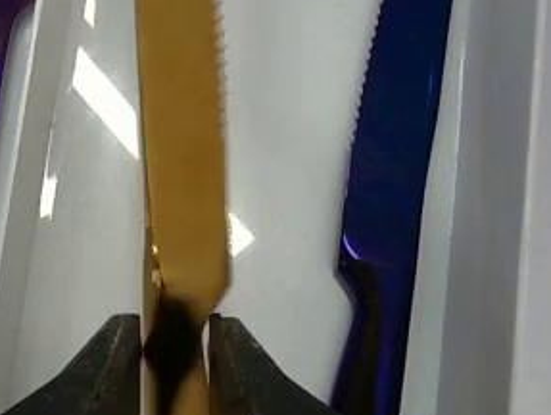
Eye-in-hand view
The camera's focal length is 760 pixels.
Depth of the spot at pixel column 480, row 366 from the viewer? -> 181 mm
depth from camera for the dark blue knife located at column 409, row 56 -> 188 mm
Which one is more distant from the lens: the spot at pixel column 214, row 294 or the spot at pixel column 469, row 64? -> the spot at pixel column 469, row 64
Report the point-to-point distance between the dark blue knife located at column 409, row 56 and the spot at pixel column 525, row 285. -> 61 mm
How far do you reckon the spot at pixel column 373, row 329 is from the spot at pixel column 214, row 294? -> 49 mm
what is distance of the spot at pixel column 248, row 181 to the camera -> 179 mm
